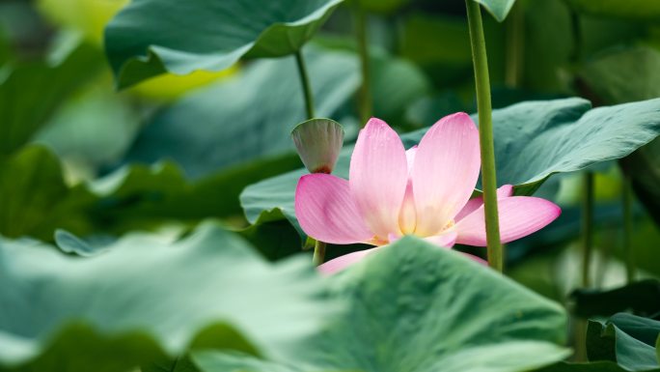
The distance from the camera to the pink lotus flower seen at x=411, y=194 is 4 ft.
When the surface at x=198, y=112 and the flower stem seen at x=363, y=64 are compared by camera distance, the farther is the surface at x=198, y=112.
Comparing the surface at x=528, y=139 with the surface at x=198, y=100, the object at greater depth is the surface at x=198, y=100.
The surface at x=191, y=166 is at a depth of 7 ft.
